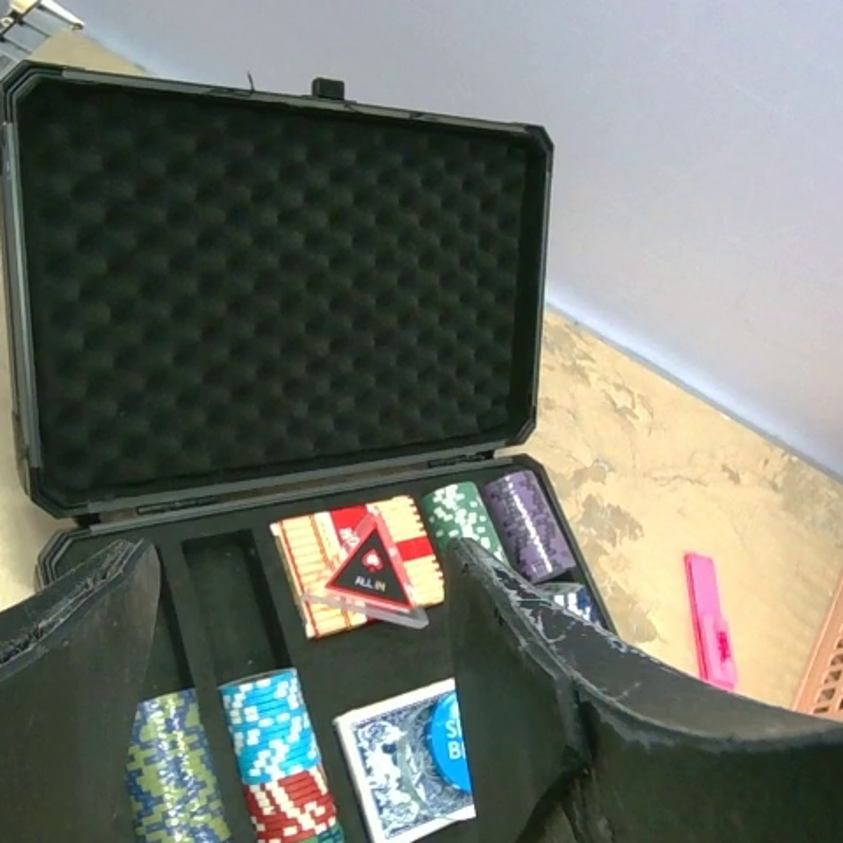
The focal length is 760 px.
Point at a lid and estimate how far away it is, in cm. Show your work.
Location: (278, 246)
Edge pixels: (272, 95), (272, 483)
Apparent size = 483 - 95 = 388 px
True size ≈ 21.0 cm
Depth = focal length * true size / apparent size = 760 * 21.0 / 388 = 41.1 cm
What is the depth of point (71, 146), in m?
0.357
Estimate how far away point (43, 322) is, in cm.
36.6
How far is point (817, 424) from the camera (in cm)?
75.0
